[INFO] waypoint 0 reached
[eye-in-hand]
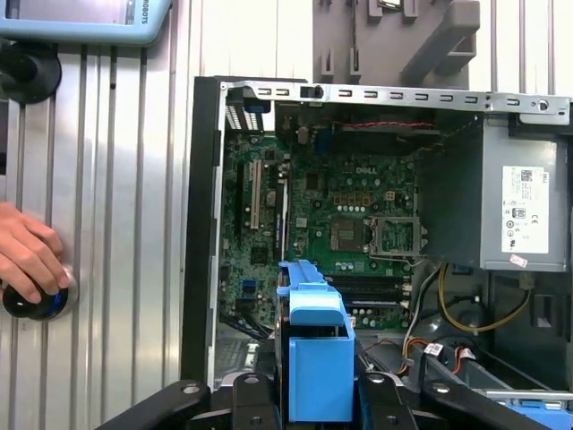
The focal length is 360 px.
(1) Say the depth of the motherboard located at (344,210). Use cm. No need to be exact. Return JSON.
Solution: {"value_cm": 46}
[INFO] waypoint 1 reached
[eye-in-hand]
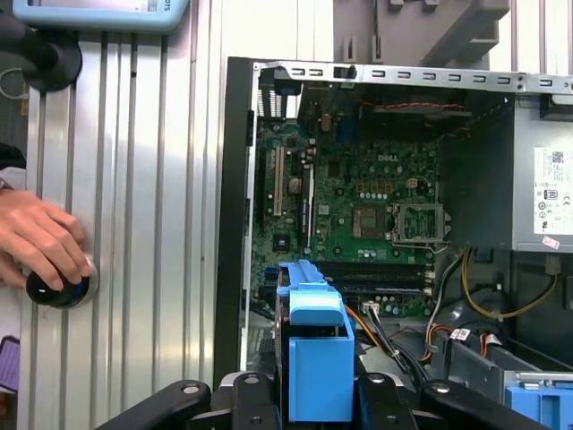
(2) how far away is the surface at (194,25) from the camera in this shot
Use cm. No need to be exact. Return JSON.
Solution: {"value_cm": 48}
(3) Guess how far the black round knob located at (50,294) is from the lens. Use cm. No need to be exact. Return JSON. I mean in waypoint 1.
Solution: {"value_cm": 41}
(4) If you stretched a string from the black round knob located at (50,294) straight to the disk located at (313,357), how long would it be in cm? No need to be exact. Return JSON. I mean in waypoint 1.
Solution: {"value_cm": 41}
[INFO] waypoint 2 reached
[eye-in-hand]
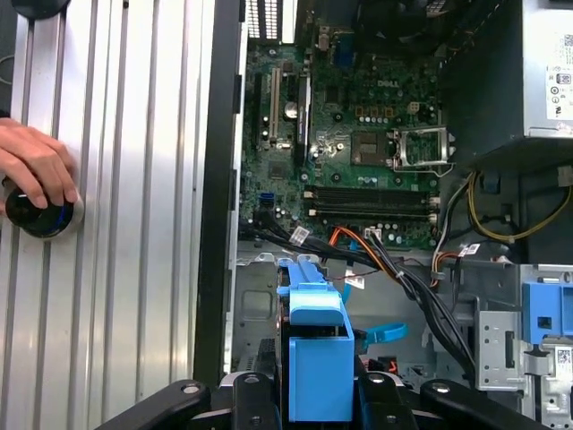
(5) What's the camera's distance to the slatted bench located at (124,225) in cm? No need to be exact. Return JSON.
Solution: {"value_cm": 44}
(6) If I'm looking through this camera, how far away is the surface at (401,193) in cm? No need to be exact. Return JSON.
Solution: {"value_cm": 42}
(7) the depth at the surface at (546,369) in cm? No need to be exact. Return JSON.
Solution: {"value_cm": 27}
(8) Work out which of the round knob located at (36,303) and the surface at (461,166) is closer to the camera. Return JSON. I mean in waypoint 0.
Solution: {"value": "surface at (461,166)"}
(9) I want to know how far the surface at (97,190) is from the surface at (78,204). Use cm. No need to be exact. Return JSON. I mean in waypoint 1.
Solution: {"value_cm": 3}
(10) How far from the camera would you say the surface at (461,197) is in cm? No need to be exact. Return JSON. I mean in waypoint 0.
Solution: {"value_cm": 35}
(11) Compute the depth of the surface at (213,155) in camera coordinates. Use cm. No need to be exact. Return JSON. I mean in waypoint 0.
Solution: {"value_cm": 30}
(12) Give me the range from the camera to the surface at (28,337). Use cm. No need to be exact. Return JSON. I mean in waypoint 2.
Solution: {"value_cm": 42}
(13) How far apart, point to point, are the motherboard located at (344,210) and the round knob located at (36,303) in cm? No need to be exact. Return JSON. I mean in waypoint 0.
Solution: {"value_cm": 38}
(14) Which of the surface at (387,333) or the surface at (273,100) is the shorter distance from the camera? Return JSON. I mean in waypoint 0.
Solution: {"value": "surface at (273,100)"}
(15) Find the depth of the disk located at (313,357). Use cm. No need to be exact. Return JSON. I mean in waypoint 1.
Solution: {"value_cm": 11}
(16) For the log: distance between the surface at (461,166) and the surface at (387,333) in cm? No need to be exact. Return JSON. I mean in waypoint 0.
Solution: {"value_cm": 23}
